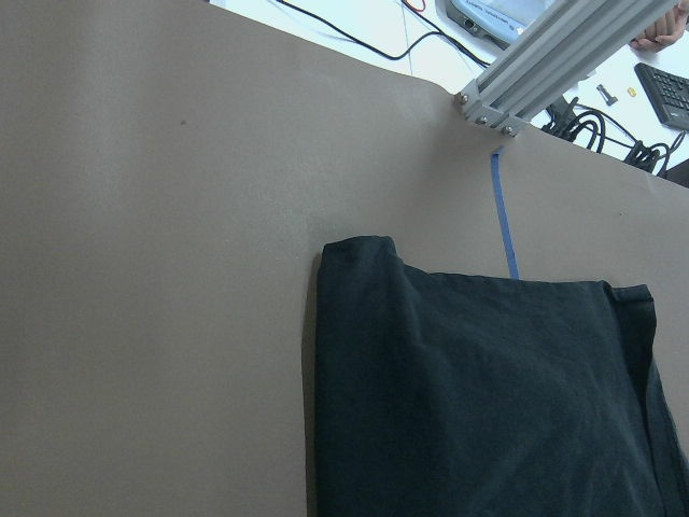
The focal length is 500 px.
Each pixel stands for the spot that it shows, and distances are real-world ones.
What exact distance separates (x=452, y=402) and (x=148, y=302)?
0.19m

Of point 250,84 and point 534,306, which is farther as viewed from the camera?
point 534,306

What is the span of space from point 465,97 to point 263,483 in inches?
14.47

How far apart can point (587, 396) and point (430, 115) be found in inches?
10.51

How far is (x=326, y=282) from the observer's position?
12.47 inches

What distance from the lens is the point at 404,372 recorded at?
0.999ft

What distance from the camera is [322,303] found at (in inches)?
12.29

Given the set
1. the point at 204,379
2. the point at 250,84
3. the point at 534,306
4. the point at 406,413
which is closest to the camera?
the point at 204,379

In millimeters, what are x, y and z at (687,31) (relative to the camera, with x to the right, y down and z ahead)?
(863, -579, 1251)

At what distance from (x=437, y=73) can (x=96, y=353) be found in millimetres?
567

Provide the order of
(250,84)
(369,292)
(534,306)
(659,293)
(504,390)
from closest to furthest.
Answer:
(369,292), (504,390), (250,84), (534,306), (659,293)

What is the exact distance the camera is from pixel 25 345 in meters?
0.23

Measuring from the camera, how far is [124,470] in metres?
0.23

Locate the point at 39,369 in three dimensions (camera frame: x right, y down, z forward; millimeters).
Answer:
(-143, 51, 234)

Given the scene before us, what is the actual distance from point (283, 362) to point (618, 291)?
1.127 feet

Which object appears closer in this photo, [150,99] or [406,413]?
[406,413]

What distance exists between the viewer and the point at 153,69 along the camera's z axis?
1.077 ft

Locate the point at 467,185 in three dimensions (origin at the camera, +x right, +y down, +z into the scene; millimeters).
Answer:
(107, -66, 436)

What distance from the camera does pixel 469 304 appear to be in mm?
378

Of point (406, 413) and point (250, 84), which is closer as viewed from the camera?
point (406, 413)

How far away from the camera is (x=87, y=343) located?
248 mm

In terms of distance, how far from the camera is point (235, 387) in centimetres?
27.6

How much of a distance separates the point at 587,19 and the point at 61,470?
0.44 metres
